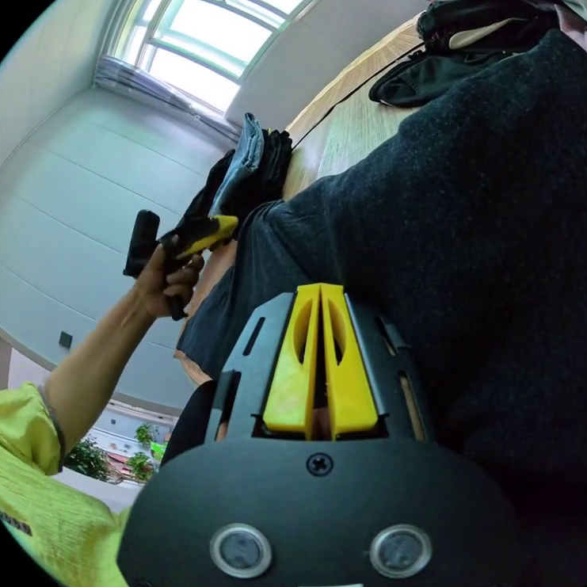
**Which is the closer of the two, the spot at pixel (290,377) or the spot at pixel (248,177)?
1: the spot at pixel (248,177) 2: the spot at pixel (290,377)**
2: the spot at pixel (290,377)

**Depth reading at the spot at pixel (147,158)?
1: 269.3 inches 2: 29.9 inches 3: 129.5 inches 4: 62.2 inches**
4: 62.2 inches

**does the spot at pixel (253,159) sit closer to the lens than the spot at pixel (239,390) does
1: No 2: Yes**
1: No

